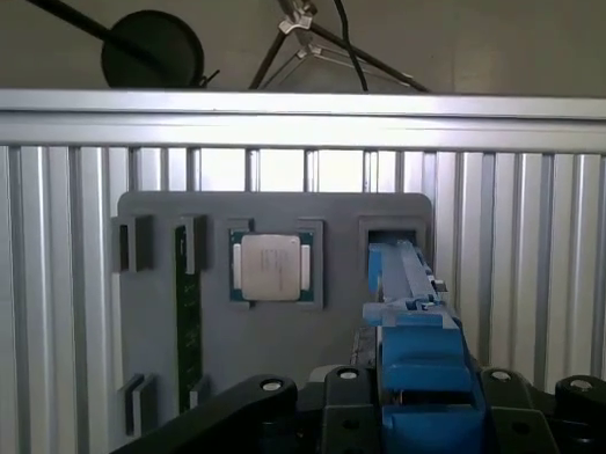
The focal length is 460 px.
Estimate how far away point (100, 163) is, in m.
0.303
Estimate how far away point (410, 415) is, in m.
0.099
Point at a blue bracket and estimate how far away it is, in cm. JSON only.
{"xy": [433, 410], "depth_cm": 10.1}
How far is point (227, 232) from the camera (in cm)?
29.5
